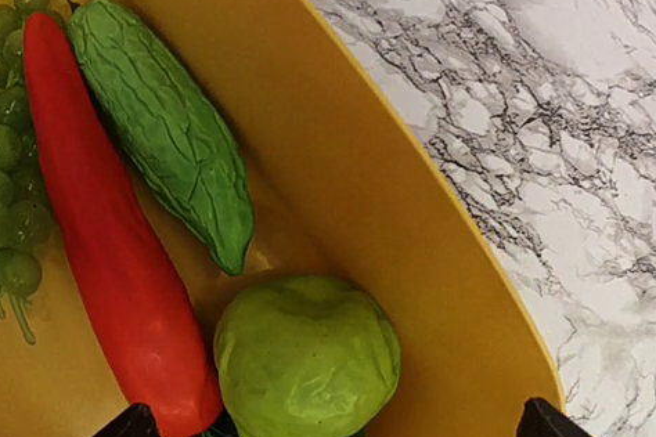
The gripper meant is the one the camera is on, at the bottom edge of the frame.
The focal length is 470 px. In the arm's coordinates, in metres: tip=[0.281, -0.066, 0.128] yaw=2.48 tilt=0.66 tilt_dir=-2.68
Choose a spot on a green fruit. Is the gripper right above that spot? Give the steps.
Green fruit: at (307, 356)
Spot straight below the gripper: (287, 379)
Error right in the picture: about 0.007 m
Error up in the picture: about 0.007 m
Picture right, in the arm's axes = (cos(yaw), sin(yaw)) = (cos(2.48), sin(2.48)) = (-0.789, 0.614)
Picture up, in the arm's axes = (-sin(yaw), cos(yaw)) = (-0.614, -0.789)
Move = error right * picture right + error up * picture up = 0.007 * (-0.789, 0.614) + 0.007 * (-0.614, -0.789) = (-0.010, -0.001) m
Goal = tip + move = (0.281, -0.066) + (-0.010, -0.001) = (0.271, -0.067) m
Length of the move = sqrt((-0.010)^2 + (-0.001)^2) = 0.010 m
Lined up (within 0.02 m)? 0.010 < 0.02, so yes
